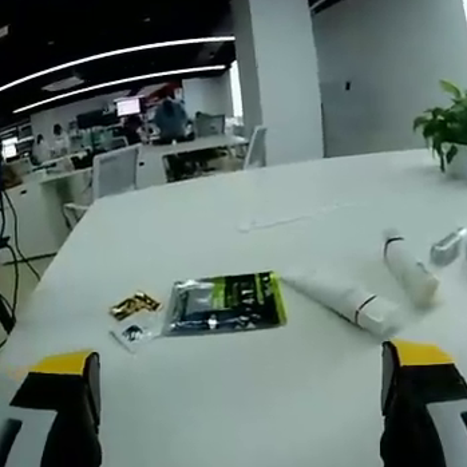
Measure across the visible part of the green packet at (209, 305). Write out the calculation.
Real size ≈ 16.1 cm
Endpoints: (166, 310), (281, 299)
Size in the image = √((281 − 166)² + (310 − 299)²) = 116 px
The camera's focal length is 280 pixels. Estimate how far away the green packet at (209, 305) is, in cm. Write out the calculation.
Depth = focal length × real size ÷ size in the image = 280 × 16.1 ÷ 116 = 38.9 cm
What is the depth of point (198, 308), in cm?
37.6
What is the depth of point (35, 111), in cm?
449.5
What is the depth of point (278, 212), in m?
0.693
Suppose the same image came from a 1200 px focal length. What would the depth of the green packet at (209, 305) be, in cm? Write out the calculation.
Depth = focal length × real size ÷ size in the image = 1200 × 16.1 ÷ 116 = 166.6 cm
